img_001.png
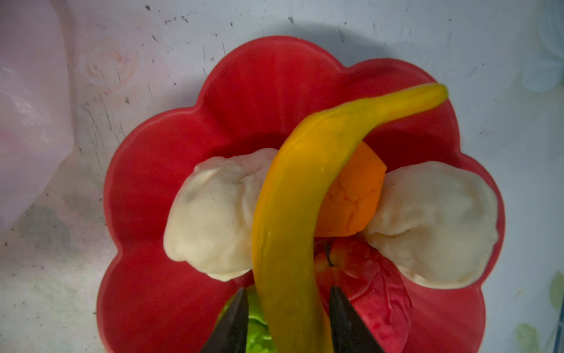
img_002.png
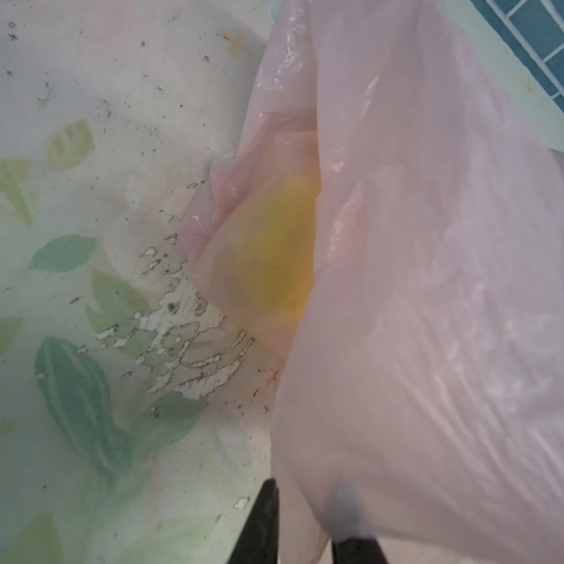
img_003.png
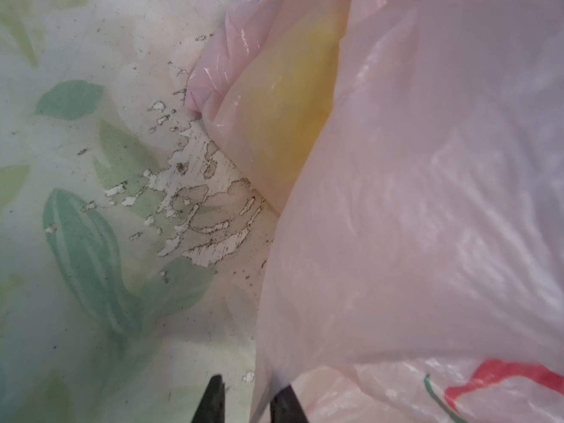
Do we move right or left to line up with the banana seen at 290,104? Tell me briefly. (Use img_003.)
For the banana seen at 290,104, it's right.
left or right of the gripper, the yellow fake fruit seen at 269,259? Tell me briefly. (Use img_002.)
Left!
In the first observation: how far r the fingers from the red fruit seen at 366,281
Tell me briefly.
5.3 centimetres in a straight line.
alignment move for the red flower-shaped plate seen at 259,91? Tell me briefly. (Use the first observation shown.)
Go 1.5 centimetres to the left and 8.0 centimetres up.
